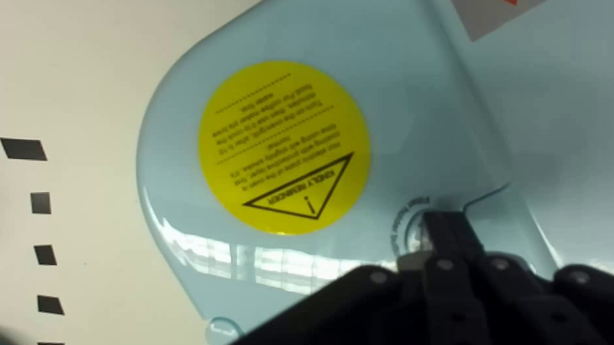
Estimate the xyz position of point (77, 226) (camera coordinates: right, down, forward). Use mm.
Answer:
(-201, 48, 446)

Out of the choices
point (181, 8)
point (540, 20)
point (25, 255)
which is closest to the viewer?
point (540, 20)

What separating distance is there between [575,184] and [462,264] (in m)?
0.071

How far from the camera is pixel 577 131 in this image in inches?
6.31

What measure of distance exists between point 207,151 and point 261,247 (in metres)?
0.044

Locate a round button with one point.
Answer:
(414,235)

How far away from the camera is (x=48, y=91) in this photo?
418 mm

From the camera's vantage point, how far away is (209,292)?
20.5 cm

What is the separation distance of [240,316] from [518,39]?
15.2cm

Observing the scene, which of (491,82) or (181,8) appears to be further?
(181,8)

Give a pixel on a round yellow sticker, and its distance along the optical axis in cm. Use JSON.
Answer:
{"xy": [285, 147], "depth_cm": 18.3}

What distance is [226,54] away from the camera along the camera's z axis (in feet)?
0.587

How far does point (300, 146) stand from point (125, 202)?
0.295 metres

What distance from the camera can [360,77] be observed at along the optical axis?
0.555 feet

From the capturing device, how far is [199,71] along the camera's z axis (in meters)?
0.183

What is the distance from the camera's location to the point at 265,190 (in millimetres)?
189

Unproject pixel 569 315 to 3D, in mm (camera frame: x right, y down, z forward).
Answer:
(54, 29, 93)

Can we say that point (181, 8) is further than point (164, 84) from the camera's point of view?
Yes

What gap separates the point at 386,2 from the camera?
0.523 feet
